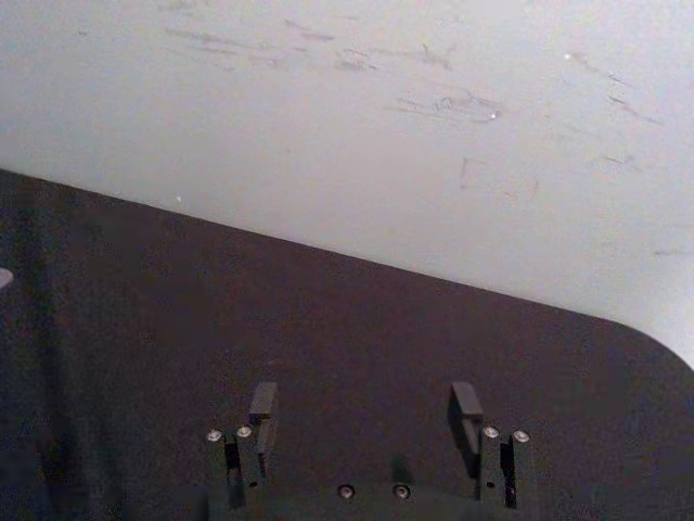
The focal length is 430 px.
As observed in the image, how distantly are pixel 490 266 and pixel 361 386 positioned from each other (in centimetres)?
18.6

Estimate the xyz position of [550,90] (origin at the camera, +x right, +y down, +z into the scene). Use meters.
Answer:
(0.156, -0.129, 0.322)

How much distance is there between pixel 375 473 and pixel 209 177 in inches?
11.40

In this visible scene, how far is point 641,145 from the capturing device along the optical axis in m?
0.332

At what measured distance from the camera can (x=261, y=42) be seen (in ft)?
1.096

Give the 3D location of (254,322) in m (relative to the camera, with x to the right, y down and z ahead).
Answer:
(-0.066, 0.045, 0.313)

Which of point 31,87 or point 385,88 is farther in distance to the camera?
point 31,87

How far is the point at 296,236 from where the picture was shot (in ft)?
1.359

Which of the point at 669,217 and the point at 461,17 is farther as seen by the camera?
the point at 669,217

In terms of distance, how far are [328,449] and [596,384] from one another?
225 millimetres

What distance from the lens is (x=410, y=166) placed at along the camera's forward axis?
366mm

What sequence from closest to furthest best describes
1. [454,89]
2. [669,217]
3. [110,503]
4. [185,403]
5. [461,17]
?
[110,503] → [185,403] → [461,17] → [454,89] → [669,217]

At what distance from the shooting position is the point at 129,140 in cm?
39.1

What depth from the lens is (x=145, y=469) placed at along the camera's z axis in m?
0.226

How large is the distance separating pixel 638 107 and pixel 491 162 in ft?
0.362

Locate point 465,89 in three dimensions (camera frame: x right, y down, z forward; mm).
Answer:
(94, -133, 330)

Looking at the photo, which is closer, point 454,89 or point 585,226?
point 454,89

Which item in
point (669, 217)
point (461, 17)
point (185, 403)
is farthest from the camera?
point (669, 217)

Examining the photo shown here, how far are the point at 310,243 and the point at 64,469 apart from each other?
0.259m

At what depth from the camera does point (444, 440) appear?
276 millimetres

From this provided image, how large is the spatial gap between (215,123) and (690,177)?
0.395 meters

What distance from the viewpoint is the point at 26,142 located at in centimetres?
40.8

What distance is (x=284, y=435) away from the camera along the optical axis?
25.8 centimetres
